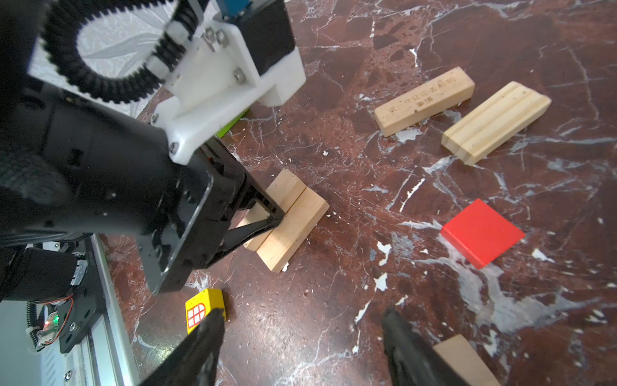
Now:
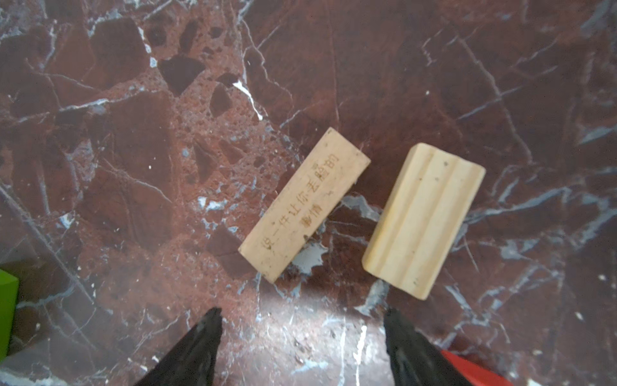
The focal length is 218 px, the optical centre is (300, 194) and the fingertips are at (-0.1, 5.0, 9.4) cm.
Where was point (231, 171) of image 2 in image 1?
[385, 85]
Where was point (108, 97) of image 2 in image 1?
[340, 45]
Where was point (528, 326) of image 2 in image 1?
[550, 214]
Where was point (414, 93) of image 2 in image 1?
[522, 69]
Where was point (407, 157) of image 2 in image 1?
[500, 89]
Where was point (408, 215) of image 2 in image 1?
[485, 112]
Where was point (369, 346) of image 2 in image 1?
[420, 190]
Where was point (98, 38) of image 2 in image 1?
[350, 23]
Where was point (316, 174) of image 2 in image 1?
[438, 84]
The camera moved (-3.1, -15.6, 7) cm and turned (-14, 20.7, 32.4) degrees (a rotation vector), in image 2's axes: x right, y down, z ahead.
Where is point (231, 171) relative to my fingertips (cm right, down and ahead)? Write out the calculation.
In image 1: (385, 85)
Lens distortion: small
Corrected for the turn = (385, 85) rotated by (14, -20.7, -32.4) degrees = (216, 1)
Disparity in y = 1 − 171 = -170 px
Pixels from centre = 1 − 194 = -193 px
Depth = (focal length × move down − pixels from centre × move ahead) ÷ disparity = (218 × (-15.6) − (-193) × 7) ÷ (-170) = (-3400.8 − (-1351)) ÷ (-170) = -2049.8 ÷ (-170) = 12.1 cm
Right of the camera = (x − centre x) × depth ÷ focal length = (231 − 300) × 12.1 ÷ 218 = -3.8 cm
Down from the camera = (y − centre y) × depth ÷ focal length = (171 − 194) × 12.1 ÷ 218 = -1.3 cm
Offset = (right, down, depth) − fingertips = (-3.8, -1.3, 12.1) − (-0.1, 5.0, 9.4) = (-3.7, -6.3, 2.7) cm
Between the fingers? no
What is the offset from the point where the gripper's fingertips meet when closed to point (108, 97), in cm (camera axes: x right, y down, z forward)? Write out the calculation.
In image 1: (340, 45)
Lens distortion: small, but non-square pixels can throw off triangulation
Estimated depth ≈ 14.6 cm
Right of the camera ≈ -12.9 cm
Down from the camera ≈ -6.1 cm
Offset = (right, down, depth) − fingertips = (-12.9, -6.1, 14.6) − (-0.1, 5.0, 9.4) = (-12.8, -11.1, 5.2) cm
Between the fingers? no
